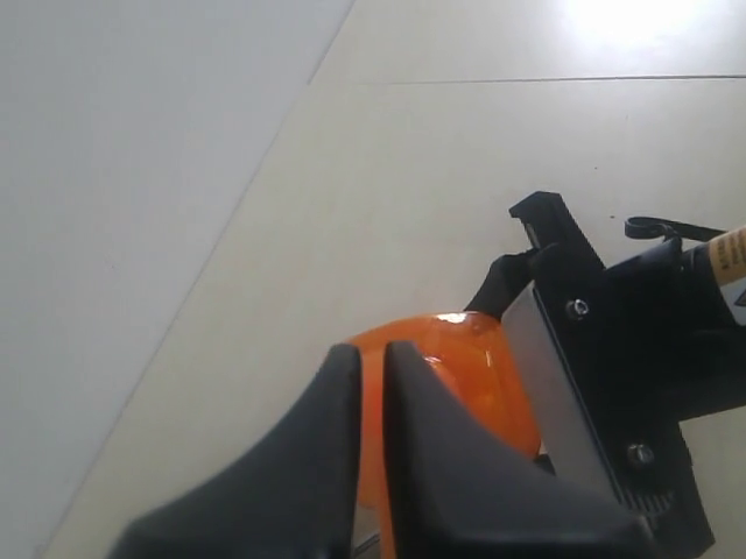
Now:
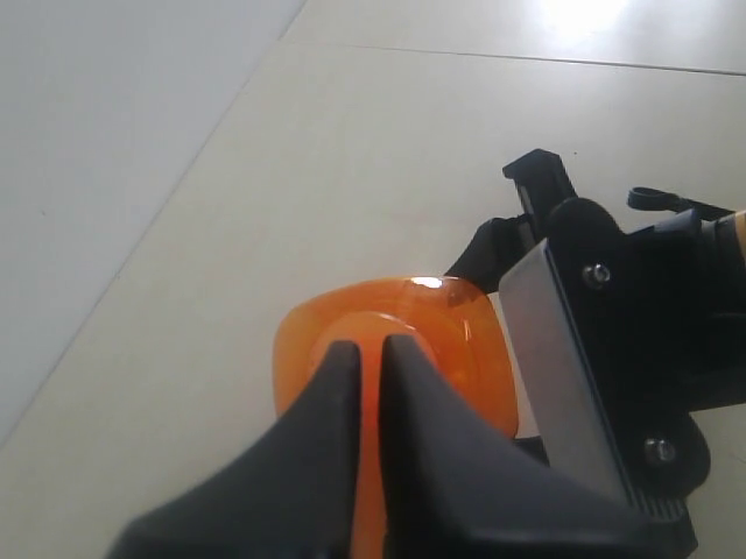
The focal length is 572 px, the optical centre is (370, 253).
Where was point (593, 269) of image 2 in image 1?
[574, 303]
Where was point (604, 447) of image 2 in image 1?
[593, 454]
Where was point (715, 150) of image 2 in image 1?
[736, 155]
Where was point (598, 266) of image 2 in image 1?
[578, 300]
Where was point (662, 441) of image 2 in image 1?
[641, 446]
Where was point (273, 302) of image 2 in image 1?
[322, 332]
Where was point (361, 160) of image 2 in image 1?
[394, 193]
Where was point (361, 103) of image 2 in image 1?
[391, 139]
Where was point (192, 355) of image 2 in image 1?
[254, 386]
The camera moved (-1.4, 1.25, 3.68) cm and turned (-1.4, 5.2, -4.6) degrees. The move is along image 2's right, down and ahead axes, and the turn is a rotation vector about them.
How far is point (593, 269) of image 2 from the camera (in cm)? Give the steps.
Same point in image 1: (574, 303)
Lens distortion: small
With the camera's turn undone = (574, 303) rotated by (1.4, -5.2, 4.6) degrees = (513, 301)
Disparity in x = 513 - 593 = -80 px
Pixels from centre = 513 - 370 = 143 px
Depth = (focal length · move right - pixels from centre · move ahead) / disparity = (572 · (-1.4) - 143 · 3.68) / (-80) = (-800.8 - 526.24) / (-80) = -1327.04 / (-80) = 16.6 cm
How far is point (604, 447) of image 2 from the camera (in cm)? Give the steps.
Same point in image 1: (593, 454)
Lens distortion: small
With the camera's turn undone = (593, 454) rotated by (1.4, -5.2, 4.6) degrees = (518, 447)
Disparity in x = 518 - 604 = -86 px
Pixels from centre = 518 - 370 = 148 px
Depth = (focal length · move right - pixels from centre · move ahead) / disparity = (572 · (-1.4) - 148 · 3.68) / (-86) = (-800.8 - 544.64) / (-86) = -1345.44 / (-86) = 15.6 cm
